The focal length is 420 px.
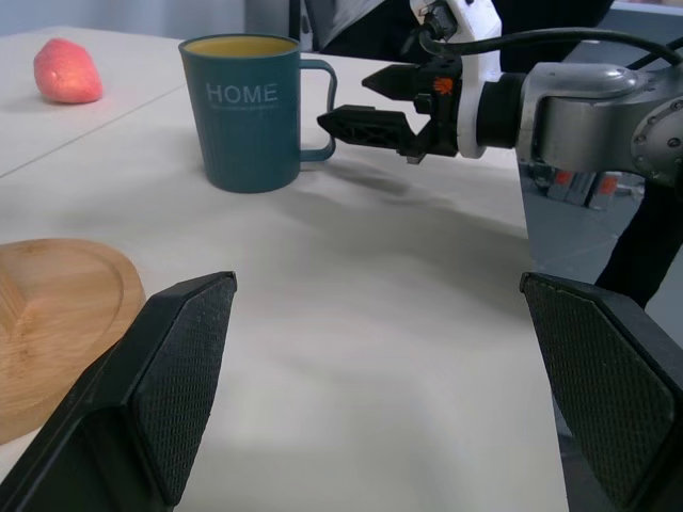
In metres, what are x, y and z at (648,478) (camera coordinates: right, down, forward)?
(0.045, 0.032, 0.061)

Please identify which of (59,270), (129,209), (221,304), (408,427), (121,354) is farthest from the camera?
(129,209)

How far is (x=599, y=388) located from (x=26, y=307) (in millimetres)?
227

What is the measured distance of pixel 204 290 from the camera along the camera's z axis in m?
0.08

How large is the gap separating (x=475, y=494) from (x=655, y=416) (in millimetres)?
106

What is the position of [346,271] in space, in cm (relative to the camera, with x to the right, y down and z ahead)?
(0.3, 0.8, 24.3)

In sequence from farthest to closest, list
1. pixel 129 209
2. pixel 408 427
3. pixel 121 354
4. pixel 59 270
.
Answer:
pixel 129 209
pixel 59 270
pixel 408 427
pixel 121 354

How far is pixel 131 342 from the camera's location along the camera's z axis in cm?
6.5

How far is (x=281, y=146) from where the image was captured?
0.971 ft

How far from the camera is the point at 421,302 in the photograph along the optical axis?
8.88 inches

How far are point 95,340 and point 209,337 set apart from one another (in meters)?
0.13

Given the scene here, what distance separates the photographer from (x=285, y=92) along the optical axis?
0.27 m

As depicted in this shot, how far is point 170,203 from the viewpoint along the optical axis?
0.960 ft

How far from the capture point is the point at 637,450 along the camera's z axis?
6.3 centimetres

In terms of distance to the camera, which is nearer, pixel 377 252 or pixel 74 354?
pixel 74 354

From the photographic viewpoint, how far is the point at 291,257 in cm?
25.0

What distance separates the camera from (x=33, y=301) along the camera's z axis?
19.8 centimetres

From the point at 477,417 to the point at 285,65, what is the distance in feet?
0.74

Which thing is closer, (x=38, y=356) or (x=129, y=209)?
(x=38, y=356)

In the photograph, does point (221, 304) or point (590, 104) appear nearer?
point (221, 304)

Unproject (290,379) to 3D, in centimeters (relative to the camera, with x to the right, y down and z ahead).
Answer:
(-2.2, 5.3, 18.2)

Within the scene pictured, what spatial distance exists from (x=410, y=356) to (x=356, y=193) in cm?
15.4
